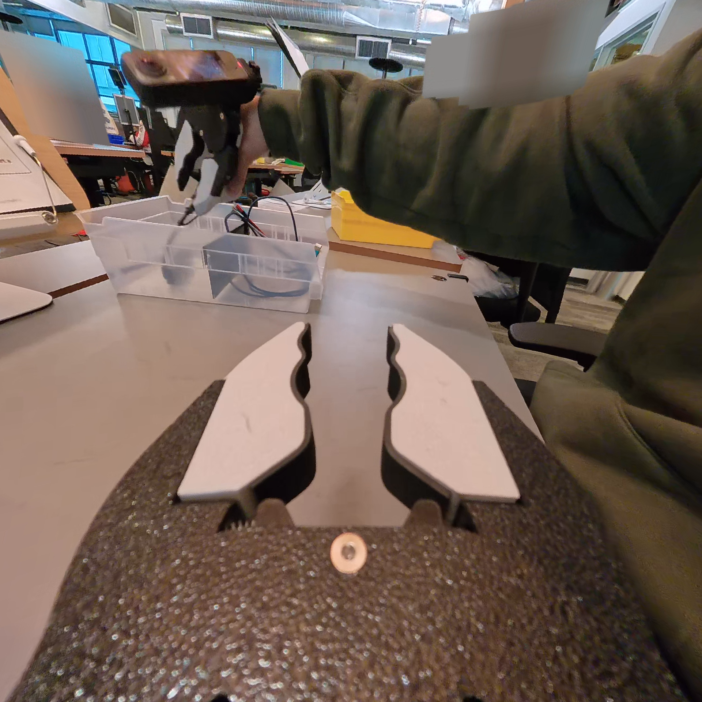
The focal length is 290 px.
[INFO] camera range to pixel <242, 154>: 36.9 centimeters.
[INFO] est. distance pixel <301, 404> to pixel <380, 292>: 47.6 centimeters.
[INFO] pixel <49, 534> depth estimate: 16.3 centimeters.
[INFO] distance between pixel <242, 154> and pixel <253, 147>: 1.6 centimeters.
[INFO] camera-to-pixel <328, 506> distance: 19.6 centimeters.
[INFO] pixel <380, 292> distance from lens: 53.8 centimeters.
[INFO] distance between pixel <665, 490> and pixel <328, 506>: 23.6 centimeters.
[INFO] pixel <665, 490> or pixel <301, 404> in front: Pixel <301, 404>.
